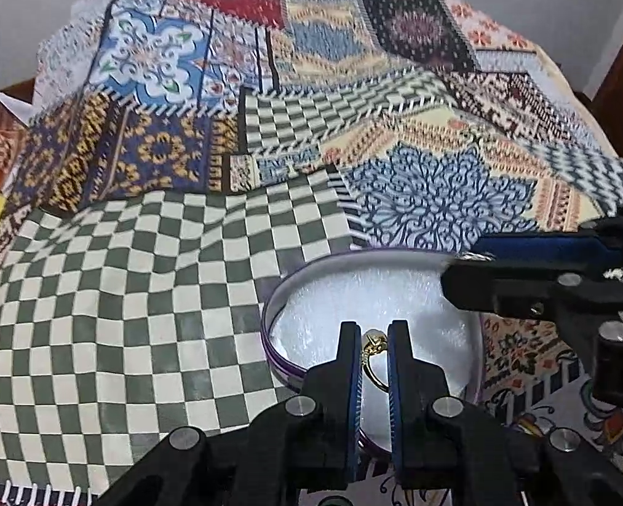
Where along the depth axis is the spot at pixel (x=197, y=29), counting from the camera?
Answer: It's roughly 36.8 cm from the lens.
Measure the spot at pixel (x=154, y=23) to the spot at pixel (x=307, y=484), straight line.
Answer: It's about 45.1 cm.
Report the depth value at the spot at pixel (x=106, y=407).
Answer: It's 15.0 cm away.
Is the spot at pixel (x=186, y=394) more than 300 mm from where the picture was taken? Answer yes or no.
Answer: No
